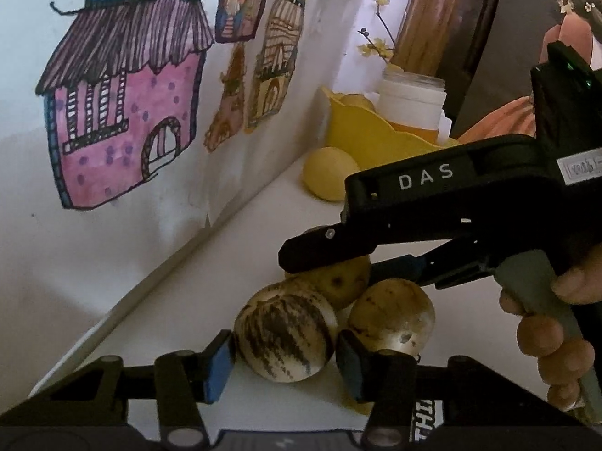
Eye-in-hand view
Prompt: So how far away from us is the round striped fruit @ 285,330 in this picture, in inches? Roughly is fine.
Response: 5

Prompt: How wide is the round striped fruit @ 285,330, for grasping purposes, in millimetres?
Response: 44

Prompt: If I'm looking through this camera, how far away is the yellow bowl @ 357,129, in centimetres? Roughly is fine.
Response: 35

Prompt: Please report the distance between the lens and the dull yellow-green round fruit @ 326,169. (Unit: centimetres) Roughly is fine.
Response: 33

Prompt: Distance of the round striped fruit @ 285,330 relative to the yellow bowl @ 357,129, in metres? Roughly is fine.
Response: 0.28

